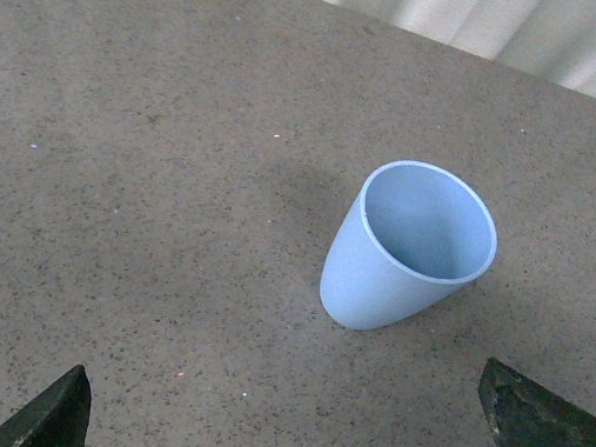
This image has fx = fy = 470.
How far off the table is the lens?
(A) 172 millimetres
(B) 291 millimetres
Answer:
B
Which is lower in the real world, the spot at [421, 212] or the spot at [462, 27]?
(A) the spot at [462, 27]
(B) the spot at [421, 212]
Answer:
A
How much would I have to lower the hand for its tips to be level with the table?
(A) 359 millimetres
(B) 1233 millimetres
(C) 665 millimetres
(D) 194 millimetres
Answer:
D
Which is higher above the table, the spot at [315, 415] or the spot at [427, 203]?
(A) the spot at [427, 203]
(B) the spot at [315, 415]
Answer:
A
